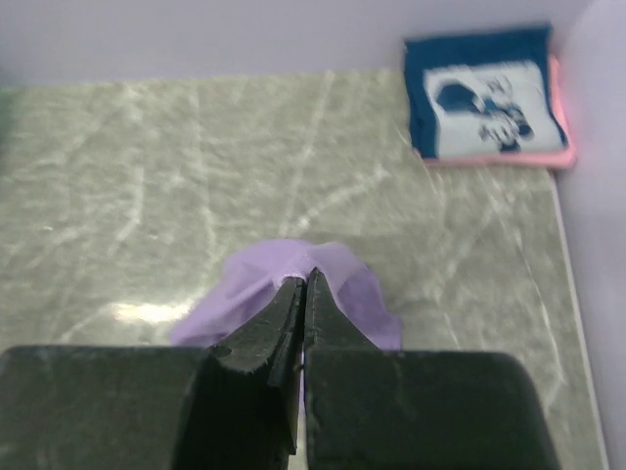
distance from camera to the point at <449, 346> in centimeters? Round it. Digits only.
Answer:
51
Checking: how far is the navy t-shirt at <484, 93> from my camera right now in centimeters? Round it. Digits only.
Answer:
56
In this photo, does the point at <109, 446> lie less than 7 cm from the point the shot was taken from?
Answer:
Yes.
